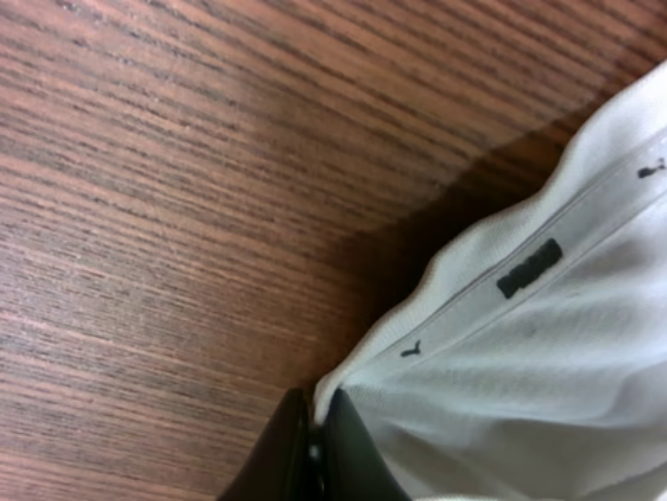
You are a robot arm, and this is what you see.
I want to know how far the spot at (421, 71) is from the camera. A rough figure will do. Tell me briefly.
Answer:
Maybe 82 mm.
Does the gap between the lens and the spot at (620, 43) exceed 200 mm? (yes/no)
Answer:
no
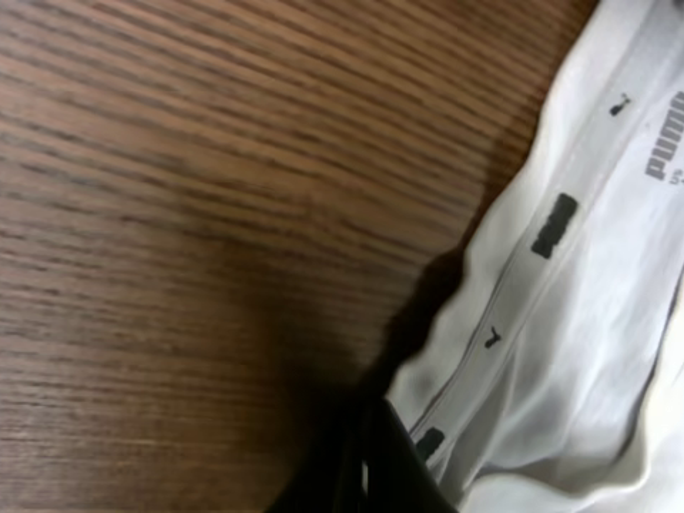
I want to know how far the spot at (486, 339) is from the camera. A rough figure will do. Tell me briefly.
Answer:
Maybe 102 mm.
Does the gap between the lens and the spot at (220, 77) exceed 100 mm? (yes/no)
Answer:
no
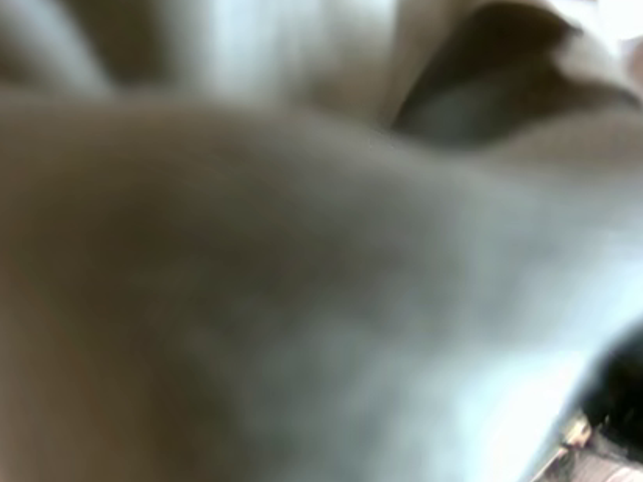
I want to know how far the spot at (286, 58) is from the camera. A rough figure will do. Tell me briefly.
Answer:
Maybe 140 mm.
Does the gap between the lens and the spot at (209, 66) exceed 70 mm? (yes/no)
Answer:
yes
